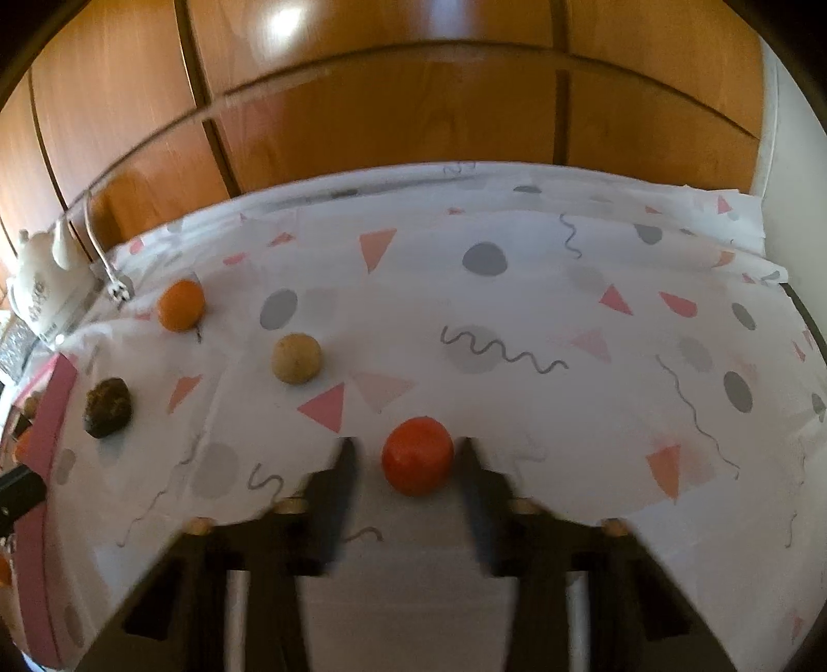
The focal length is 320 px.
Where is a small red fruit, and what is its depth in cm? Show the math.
Position in the image: (417, 453)
Endpoints: (382, 456), (453, 456)
Apparent span = 453 - 382 = 71 px
Actual span ≈ 2.5 cm
Depth = focal length · actual span / apparent span = 320 · 2.5 / 71 = 11.3 cm
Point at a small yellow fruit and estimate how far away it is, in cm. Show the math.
Position in the image: (297, 355)
Endpoints: (297, 333), (297, 384)
Apparent span = 384 - 333 = 51 px
Actual span ≈ 2.5 cm
Depth = focal length · actual span / apparent span = 320 · 2.5 / 51 = 15.7 cm
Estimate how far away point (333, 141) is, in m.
0.272
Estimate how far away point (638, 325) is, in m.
0.153
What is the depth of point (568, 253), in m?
0.187
